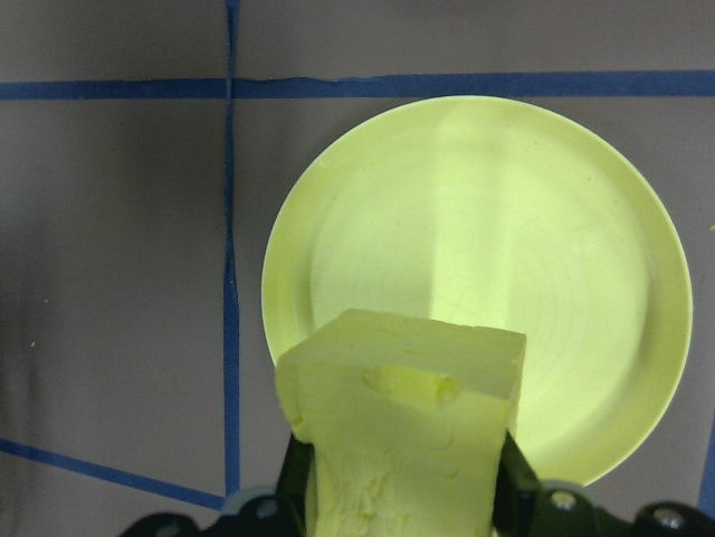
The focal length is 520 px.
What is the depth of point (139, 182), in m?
0.291
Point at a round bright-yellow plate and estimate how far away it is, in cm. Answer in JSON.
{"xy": [485, 212], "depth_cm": 23.2}
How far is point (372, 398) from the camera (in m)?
0.134
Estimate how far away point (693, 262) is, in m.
0.214
